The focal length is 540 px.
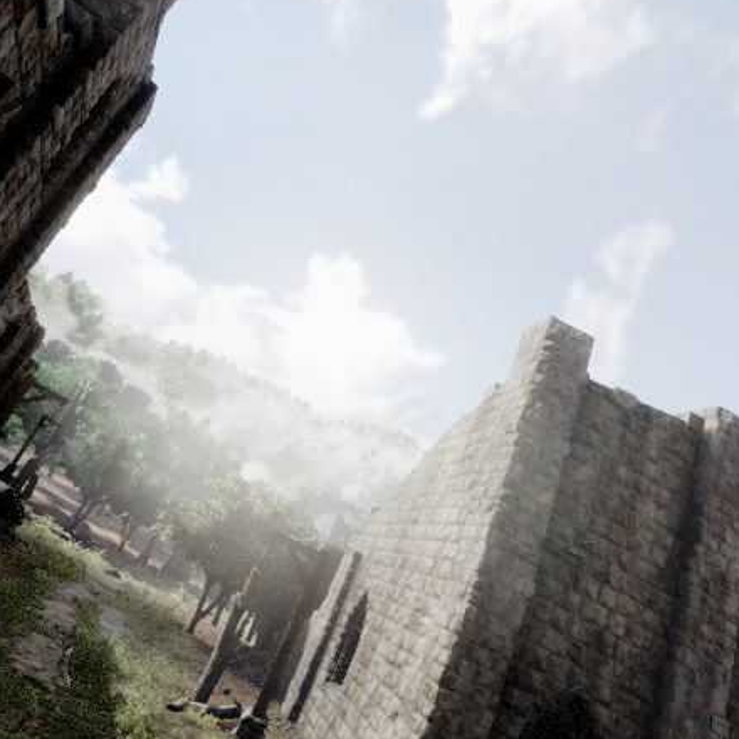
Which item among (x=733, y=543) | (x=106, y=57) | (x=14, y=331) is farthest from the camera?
(x=14, y=331)

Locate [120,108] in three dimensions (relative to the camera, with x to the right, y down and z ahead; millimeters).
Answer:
(-6592, -6880, 13366)

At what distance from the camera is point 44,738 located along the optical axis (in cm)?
862

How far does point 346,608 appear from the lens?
19.4m

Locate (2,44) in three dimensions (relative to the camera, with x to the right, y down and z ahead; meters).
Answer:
(-4.78, -4.23, 6.42)

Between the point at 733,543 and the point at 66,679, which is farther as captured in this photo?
the point at 733,543

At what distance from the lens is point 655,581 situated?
1355 cm

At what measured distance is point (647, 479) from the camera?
46.8 feet

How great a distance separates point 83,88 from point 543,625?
46.9ft

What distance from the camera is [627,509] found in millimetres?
13868

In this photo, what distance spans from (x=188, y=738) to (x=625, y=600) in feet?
34.4

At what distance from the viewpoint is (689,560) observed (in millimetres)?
13688

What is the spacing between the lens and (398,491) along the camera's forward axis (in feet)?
66.5

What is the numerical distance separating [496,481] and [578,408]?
311 centimetres

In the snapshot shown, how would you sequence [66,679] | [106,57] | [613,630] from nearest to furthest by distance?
[106,57], [66,679], [613,630]

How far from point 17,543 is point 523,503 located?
25.5 m

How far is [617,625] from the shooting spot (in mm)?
12982

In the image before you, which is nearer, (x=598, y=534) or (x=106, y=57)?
(x=106, y=57)

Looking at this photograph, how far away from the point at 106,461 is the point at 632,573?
131ft

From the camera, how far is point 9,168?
8.02 meters

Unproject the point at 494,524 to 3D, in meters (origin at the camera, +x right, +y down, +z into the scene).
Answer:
(2.71, 3.43, 12.37)

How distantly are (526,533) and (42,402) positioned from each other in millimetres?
51996

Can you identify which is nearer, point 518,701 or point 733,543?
point 518,701
